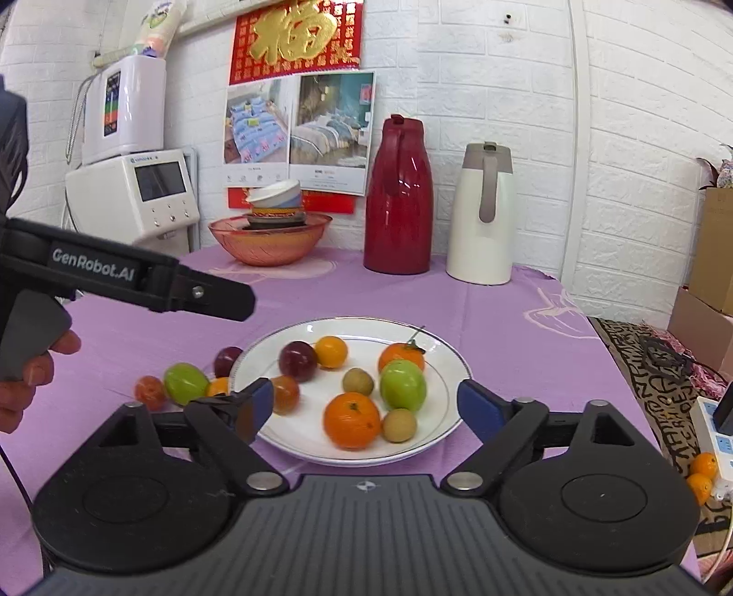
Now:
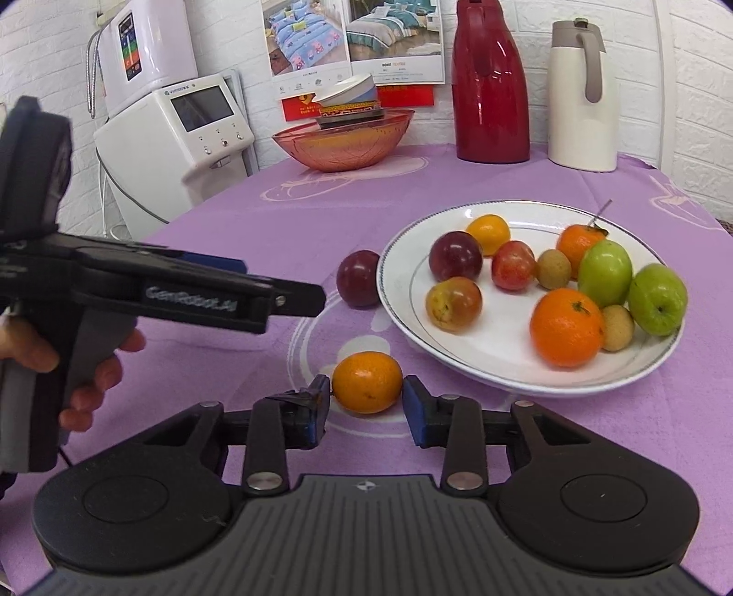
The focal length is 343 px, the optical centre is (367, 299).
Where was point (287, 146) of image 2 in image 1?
[218, 237]
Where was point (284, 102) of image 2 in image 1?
[229, 190]
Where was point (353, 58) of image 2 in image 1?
[292, 161]
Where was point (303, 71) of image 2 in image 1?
[249, 165]
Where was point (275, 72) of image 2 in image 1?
[226, 160]
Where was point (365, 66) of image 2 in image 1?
[300, 170]
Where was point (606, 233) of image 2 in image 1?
[422, 351]
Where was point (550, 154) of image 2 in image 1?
[447, 267]
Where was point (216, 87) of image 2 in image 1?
[176, 163]
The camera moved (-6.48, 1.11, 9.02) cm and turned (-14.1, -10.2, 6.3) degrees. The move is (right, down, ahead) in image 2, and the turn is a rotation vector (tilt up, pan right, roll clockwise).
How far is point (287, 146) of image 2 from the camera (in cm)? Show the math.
Match in image 1: (218, 237)
Lens distortion: too large to triangulate
Depth by eye ≈ 51.6 cm
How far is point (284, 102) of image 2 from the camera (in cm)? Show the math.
Match in image 1: (229, 190)
Lens distortion: too large to triangulate
Depth by eye ≈ 68.5 cm
